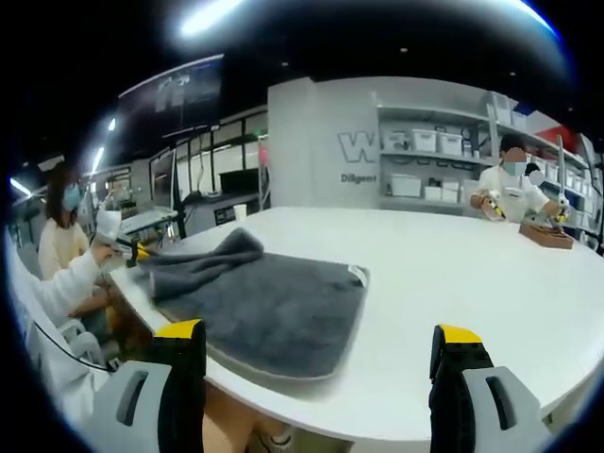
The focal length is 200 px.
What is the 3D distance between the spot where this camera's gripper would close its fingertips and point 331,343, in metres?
0.140

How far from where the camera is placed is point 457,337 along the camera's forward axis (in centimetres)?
6.7

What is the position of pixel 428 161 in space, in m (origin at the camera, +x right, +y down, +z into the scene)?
(1.667, -1.020, 2.339)

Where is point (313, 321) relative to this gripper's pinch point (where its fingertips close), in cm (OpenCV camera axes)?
(-0.7, 7.7, 15.4)

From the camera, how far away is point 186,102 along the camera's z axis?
0.559 meters

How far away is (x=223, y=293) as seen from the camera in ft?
1.178

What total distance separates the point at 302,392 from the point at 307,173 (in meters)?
3.175

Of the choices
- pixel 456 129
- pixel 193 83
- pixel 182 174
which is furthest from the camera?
pixel 182 174

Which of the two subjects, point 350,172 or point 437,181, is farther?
point 350,172

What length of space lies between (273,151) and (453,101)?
10.446 feet

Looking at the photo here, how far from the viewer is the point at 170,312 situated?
28.2 centimetres

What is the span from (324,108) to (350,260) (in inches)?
119.58

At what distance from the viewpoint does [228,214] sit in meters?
2.631

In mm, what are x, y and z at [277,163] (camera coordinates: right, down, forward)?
(-573, -1216, 3278)

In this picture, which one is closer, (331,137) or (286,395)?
(286,395)

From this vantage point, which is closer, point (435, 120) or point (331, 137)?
point (435, 120)

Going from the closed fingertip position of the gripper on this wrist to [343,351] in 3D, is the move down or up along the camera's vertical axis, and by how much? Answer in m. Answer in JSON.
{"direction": "down", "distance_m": 0.094}

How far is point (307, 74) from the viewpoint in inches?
99.40

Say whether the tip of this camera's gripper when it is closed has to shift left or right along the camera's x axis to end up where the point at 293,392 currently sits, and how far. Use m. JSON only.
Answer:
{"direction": "left", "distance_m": 0.031}

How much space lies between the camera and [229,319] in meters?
0.283

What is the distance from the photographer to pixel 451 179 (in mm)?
2267

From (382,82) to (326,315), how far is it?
11.056 ft

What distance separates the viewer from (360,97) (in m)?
2.488

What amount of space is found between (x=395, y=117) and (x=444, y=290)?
282.0 centimetres

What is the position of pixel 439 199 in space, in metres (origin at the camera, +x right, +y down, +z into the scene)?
(1.666, -0.446, 2.185)

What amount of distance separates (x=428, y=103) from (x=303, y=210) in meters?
2.729

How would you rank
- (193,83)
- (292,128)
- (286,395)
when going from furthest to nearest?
(292,128) > (193,83) > (286,395)
